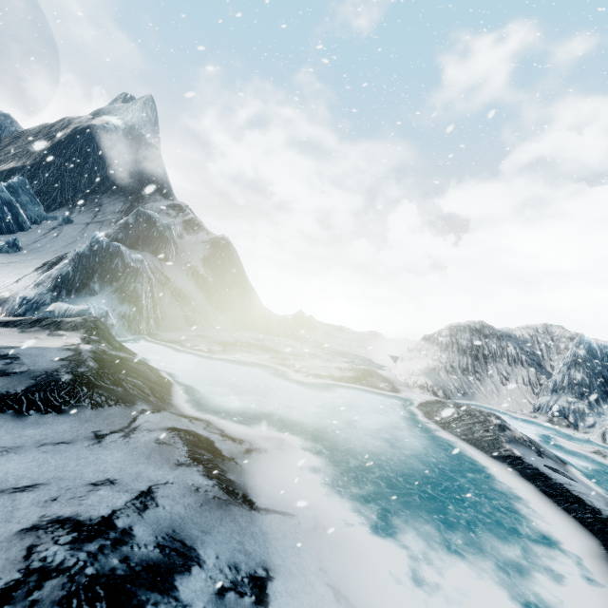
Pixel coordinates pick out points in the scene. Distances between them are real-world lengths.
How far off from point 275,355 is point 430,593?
16.4 m

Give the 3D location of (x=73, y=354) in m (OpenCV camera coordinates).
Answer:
(-6.39, 1.41, 8.43)

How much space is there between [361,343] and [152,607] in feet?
142

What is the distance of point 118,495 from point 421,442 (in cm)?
879

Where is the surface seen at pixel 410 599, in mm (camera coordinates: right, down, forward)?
(1319, 3652, 3752)

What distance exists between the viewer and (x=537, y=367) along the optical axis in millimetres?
20453

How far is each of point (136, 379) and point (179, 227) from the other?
1245 inches

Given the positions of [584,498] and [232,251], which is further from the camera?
[232,251]

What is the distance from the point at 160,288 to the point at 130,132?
34.5 m

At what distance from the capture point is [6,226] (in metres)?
27.1

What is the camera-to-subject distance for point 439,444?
9781 millimetres

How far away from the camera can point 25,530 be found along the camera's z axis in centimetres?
305

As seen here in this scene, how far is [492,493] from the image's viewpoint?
23.2 ft

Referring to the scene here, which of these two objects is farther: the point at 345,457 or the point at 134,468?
the point at 345,457

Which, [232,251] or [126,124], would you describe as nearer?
[232,251]

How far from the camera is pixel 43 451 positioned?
4.80 meters

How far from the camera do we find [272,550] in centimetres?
385

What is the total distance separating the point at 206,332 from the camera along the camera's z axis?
79.7 feet

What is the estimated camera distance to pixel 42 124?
41.1 m

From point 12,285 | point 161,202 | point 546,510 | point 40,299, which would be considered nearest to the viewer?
point 546,510

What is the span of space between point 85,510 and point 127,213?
38898 millimetres

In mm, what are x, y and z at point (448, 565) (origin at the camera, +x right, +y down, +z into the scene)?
(2158, 3898, 4527)

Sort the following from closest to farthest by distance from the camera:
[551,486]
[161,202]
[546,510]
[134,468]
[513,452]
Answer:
[134,468], [546,510], [551,486], [513,452], [161,202]
